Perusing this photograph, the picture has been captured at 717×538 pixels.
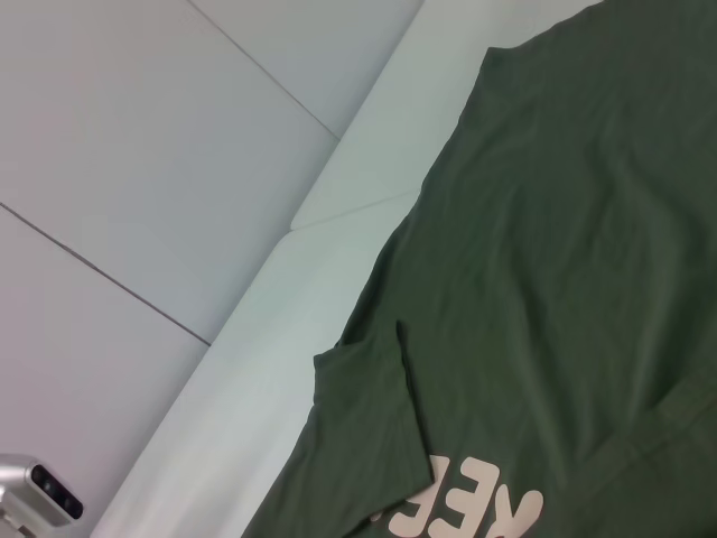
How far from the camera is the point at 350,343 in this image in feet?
2.000

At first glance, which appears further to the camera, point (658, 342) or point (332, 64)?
point (332, 64)

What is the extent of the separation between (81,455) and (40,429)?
6.1 cm

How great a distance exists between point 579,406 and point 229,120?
77.9cm

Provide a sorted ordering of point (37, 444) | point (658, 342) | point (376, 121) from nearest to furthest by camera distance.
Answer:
point (658, 342) < point (37, 444) < point (376, 121)

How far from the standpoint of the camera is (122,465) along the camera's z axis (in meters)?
0.907

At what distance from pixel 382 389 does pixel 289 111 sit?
2.155 feet

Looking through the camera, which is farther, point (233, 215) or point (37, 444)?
point (233, 215)

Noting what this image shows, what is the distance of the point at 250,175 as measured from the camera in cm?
103.0

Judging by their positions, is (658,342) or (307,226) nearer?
(658,342)

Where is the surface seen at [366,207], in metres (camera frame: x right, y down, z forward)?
(0.002, -0.077, 0.818)

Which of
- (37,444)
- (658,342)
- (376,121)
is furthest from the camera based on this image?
(376,121)

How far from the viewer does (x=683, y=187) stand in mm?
415

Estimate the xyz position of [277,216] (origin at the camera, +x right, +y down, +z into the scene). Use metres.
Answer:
(-0.136, -0.084, 1.047)

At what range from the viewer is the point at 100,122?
91.6cm

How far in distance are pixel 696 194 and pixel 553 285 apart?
0.328 feet

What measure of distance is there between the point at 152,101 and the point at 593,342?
0.758 meters

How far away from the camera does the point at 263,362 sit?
0.771m

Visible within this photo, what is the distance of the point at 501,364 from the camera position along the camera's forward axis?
44.0 centimetres

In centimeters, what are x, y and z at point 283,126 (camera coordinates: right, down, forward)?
(-12.7, -22.8, 106.4)

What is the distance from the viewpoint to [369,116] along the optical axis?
3.459 feet

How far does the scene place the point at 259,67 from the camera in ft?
3.426

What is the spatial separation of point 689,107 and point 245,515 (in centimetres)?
47.1
